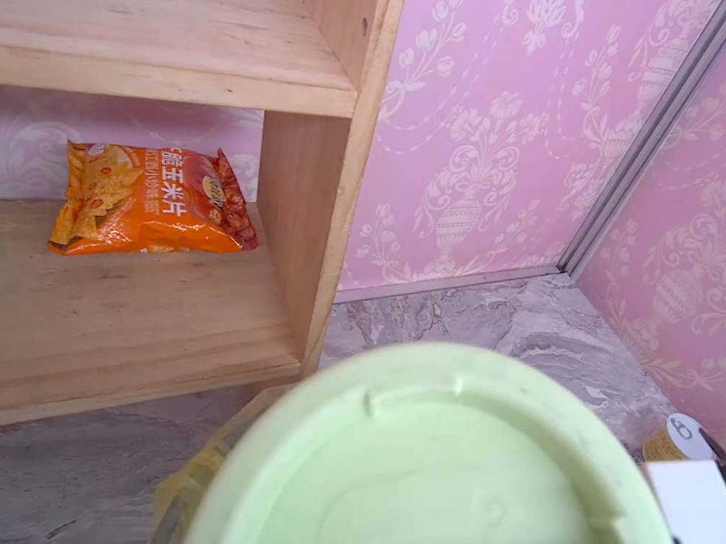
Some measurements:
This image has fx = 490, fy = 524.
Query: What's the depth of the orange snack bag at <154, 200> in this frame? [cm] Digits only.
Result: 42.8
